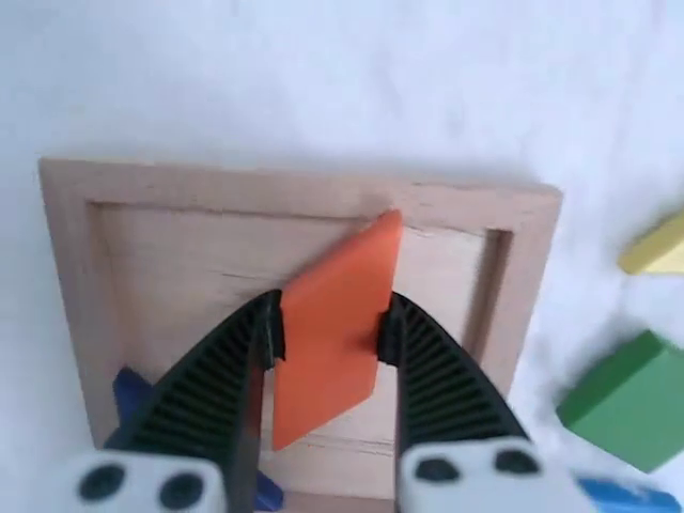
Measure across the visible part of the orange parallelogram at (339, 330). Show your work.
Real size ≈ 2.6 cm
Edge pixels: (282, 321), (377, 336)
Apparent size = √((377 − 282)² + (336 − 321)²) = 96 px
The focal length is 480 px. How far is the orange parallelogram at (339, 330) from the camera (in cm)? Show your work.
Distance = focal length × real size / apparent size = 480 × 2.6 / 96 = 13.0 cm
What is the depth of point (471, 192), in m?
0.123
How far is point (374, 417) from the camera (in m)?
0.159
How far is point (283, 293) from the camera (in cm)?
12.7
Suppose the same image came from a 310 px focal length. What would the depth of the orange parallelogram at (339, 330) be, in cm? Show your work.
Distance = focal length × real size / apparent size = 310 × 2.6 / 96 = 8.4 cm
